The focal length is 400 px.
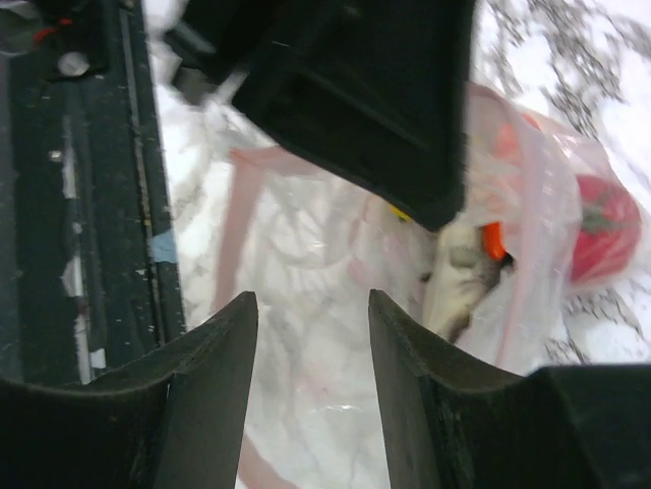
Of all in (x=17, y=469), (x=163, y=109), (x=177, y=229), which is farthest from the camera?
(x=163, y=109)

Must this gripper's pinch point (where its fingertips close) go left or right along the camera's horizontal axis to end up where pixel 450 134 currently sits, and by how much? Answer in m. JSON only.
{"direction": "right", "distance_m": 0.042}

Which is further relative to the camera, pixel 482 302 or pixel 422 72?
pixel 482 302

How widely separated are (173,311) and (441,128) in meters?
0.303

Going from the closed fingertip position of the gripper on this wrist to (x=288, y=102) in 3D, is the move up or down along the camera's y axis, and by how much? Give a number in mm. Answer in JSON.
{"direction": "up", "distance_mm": 60}

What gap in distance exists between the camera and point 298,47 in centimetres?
9.4

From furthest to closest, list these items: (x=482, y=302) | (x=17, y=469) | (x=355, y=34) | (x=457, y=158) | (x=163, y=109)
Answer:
(x=163, y=109) → (x=482, y=302) → (x=457, y=158) → (x=355, y=34) → (x=17, y=469)

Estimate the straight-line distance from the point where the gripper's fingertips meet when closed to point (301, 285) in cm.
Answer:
19.3

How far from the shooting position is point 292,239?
1.152ft

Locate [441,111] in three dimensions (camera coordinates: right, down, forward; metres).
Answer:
(0.032, -0.038, 0.112)

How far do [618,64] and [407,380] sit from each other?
0.419m

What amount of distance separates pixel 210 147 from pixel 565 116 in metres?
0.325

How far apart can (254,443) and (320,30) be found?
0.311 meters

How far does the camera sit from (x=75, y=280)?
36.2 centimetres

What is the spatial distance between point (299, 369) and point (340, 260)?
0.315ft

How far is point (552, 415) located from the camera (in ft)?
0.109

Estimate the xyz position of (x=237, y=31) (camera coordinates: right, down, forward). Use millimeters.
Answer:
(-20, -48, 89)

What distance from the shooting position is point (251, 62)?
99 mm

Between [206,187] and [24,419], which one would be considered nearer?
[24,419]

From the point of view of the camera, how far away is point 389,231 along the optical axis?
34.3 cm

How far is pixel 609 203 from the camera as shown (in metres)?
0.270

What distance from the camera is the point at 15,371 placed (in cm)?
34.7

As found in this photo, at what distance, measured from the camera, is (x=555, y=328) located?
0.312m

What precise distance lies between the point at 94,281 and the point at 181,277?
0.084 m

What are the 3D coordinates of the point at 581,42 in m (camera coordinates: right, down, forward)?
(0.234, -0.189, 0.365)

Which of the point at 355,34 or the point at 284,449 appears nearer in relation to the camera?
the point at 355,34

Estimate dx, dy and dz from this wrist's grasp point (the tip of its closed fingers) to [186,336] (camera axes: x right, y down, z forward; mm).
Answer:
(-30, 3, -49)
